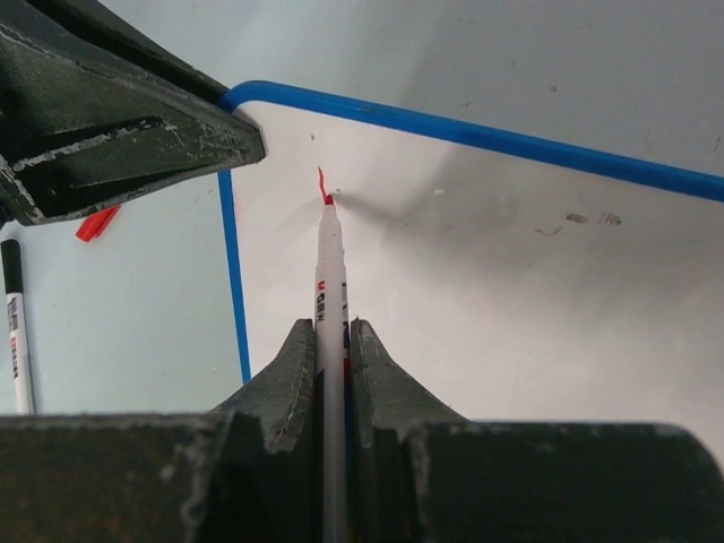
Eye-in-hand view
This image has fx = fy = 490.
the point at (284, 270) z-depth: 8.3 inches
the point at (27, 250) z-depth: 14.1 inches
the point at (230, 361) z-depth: 12.9 inches
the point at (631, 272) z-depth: 6.6 inches
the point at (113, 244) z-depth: 13.8 inches
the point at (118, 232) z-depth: 13.8 inches
